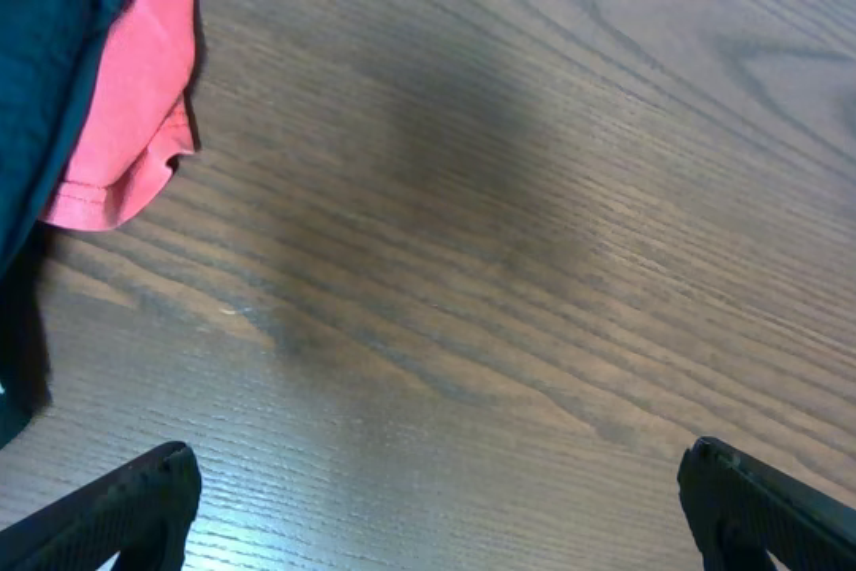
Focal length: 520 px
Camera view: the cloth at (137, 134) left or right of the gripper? Left
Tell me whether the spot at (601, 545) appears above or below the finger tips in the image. Below
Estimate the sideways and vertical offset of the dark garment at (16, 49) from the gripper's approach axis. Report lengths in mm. Left 146 millimetres, up 68 millimetres
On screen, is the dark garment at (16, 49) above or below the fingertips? Above
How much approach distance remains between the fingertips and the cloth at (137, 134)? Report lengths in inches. About 5.6 inches
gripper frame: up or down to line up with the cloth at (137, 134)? Up
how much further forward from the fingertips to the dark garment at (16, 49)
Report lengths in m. About 0.122 metres
